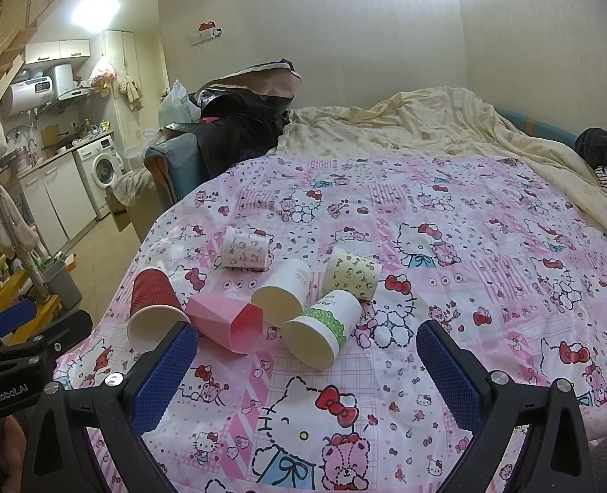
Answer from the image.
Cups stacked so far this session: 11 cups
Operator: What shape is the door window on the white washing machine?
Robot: Round
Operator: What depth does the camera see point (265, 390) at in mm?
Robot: 264 millimeters
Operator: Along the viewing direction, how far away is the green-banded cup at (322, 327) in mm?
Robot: 258 millimeters
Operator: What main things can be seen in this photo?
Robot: Cups, a patterned bed cover, a beige blanket, a washing machine, cabinets, gripper jaws
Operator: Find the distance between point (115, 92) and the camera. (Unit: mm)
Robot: 1994 millimeters
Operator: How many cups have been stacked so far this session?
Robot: So far this session, 11 cups have been stacked.
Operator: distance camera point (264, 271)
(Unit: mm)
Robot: 438 millimeters
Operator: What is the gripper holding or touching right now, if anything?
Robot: The gripper's jaws are open and it isn't holding anything.
